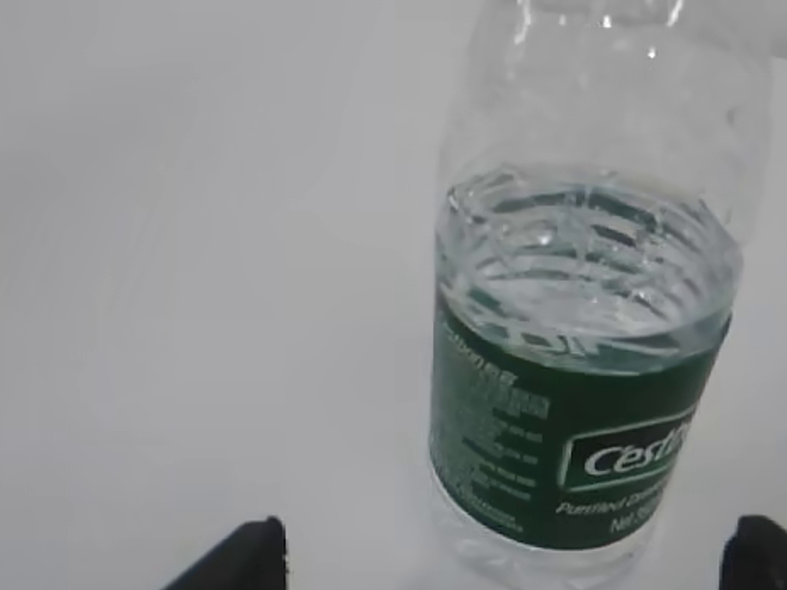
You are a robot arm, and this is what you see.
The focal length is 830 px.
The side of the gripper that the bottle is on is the right.
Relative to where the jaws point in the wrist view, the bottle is 0.012 m up.
